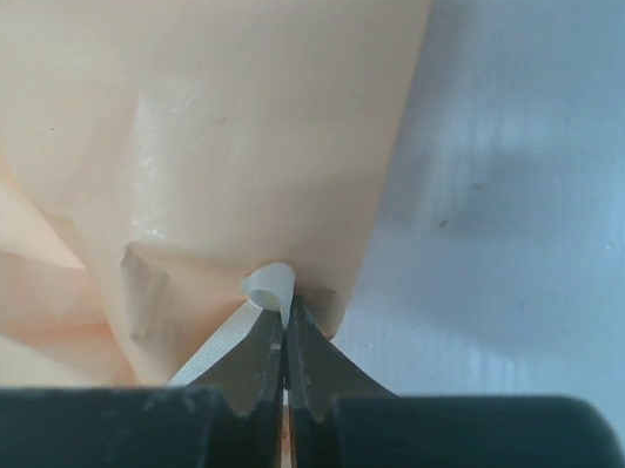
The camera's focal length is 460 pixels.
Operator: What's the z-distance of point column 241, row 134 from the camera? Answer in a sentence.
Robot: Along the camera's viewing axis, point column 241, row 134 is 179 millimeters out.
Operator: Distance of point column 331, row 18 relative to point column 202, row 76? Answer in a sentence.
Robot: A straight line from point column 202, row 76 to point column 331, row 18 would be 55 millimeters long.
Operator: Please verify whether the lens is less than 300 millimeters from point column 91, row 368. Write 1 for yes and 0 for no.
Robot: 1
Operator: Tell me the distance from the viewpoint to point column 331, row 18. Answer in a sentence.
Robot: The image puts point column 331, row 18 at a depth of 161 millimeters.
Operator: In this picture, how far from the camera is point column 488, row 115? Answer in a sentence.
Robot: The z-distance from the camera to point column 488, row 115 is 144 millimeters.
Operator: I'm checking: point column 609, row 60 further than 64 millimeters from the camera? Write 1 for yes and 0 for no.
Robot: 1
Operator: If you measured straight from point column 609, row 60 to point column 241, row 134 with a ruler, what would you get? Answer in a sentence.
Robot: The direct distance between point column 609, row 60 and point column 241, row 134 works out to 119 millimeters.
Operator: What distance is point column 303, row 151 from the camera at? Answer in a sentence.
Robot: Point column 303, row 151 has a depth from the camera of 175 millimeters.
